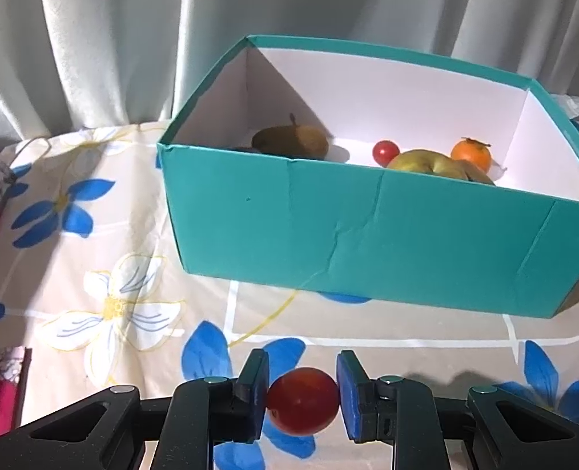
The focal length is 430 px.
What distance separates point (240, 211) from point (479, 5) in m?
0.43

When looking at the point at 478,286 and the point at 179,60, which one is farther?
the point at 179,60

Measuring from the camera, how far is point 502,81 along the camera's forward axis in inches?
14.04

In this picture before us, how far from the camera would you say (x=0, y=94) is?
0.38m

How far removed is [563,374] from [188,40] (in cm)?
44.5

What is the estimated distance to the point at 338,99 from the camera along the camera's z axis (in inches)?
16.06

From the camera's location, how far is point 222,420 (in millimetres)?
95

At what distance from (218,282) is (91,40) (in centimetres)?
28.3

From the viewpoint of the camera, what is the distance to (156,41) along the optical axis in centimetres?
39.9

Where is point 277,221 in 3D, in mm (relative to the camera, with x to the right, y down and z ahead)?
(-7, -8, 254)

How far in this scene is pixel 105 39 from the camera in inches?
14.60

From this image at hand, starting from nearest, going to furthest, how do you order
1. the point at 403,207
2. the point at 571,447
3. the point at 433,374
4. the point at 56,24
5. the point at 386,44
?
the point at 571,447 → the point at 403,207 → the point at 433,374 → the point at 56,24 → the point at 386,44

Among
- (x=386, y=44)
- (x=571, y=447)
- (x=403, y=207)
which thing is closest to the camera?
(x=571, y=447)

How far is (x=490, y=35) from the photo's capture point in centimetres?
47.0

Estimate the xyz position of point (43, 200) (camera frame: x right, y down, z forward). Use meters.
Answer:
(-0.240, -0.036, 0.367)

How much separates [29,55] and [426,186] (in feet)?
1.43

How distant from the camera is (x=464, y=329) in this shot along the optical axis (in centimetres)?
27.4

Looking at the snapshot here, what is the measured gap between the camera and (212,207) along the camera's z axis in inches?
10.05

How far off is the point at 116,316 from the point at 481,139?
0.38 metres

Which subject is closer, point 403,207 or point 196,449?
point 196,449

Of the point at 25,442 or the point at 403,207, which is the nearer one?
the point at 25,442

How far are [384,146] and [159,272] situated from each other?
234 millimetres

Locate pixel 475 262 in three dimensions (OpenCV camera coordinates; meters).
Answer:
(0.117, 0.017, 0.252)
